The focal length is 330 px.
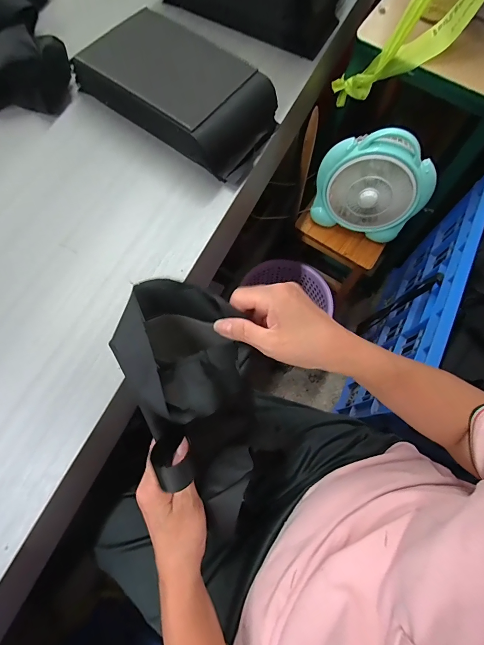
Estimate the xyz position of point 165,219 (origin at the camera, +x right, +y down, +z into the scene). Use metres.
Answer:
(-0.111, -0.151, 0.484)

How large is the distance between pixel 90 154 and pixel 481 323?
74.5 centimetres

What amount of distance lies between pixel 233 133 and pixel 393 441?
49.7 centimetres

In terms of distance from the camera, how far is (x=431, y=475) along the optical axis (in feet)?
1.244

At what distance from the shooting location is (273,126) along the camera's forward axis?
0.530 m

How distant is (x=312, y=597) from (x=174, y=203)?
0.493m

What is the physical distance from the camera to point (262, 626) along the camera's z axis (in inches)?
12.84

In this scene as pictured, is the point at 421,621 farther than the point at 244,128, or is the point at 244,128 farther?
the point at 244,128

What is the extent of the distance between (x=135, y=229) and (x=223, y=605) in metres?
0.487

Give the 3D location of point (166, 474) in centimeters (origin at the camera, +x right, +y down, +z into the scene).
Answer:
(-6.3, 12.7, 27.7)

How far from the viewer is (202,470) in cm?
34.4

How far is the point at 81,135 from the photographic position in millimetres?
516

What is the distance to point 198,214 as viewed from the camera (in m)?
0.488

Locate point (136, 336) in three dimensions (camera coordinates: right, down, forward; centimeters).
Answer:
(-9.4, 1.2, 29.8)

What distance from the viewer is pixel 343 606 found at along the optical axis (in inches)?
10.71

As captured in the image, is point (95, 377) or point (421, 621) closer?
point (421, 621)

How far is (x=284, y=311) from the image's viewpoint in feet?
0.973

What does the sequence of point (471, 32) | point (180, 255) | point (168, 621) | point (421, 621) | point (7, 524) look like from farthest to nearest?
point (471, 32), point (180, 255), point (7, 524), point (168, 621), point (421, 621)

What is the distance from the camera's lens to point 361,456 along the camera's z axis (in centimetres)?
42.6

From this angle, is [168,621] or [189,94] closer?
[168,621]

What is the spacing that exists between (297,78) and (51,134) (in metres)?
0.420

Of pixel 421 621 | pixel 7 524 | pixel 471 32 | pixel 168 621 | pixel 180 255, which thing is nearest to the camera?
pixel 421 621

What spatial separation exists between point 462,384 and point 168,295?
0.329 meters
